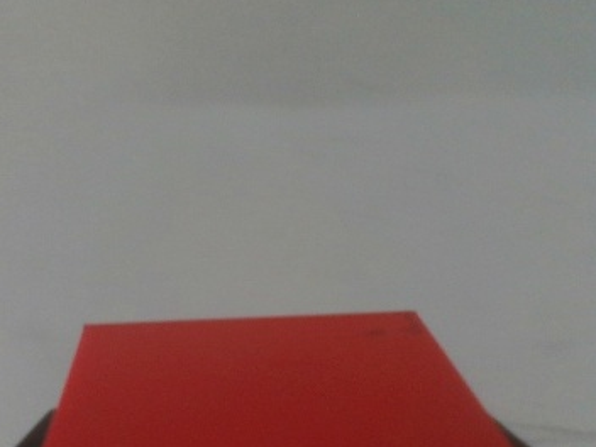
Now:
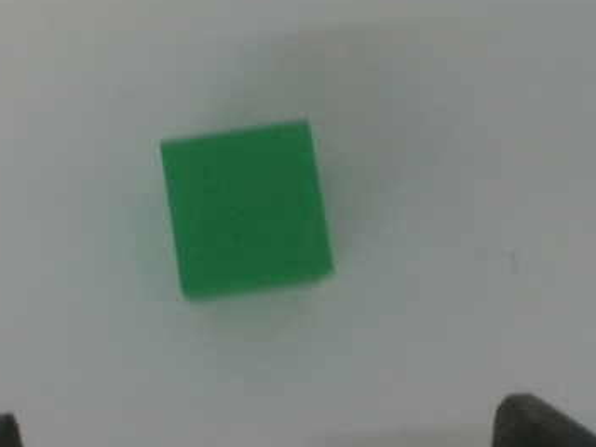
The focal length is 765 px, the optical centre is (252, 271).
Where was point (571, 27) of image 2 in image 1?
out of view
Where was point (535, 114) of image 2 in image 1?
out of view
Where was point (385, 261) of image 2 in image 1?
out of view
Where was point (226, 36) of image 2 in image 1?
out of view
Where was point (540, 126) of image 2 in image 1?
out of view
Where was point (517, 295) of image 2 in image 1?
out of view
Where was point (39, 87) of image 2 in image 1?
out of view
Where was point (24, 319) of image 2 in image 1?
out of view
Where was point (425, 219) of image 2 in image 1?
out of view
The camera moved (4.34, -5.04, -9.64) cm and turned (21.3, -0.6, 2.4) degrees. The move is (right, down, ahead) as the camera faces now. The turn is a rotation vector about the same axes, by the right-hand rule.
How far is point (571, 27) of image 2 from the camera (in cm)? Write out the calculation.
Match in image 1: out of view, so can't triangulate
Depth by eye ≈ 31.1 cm
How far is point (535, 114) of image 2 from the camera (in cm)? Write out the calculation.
Match in image 1: out of view, so can't triangulate
Depth by eye ≈ 30.6 cm
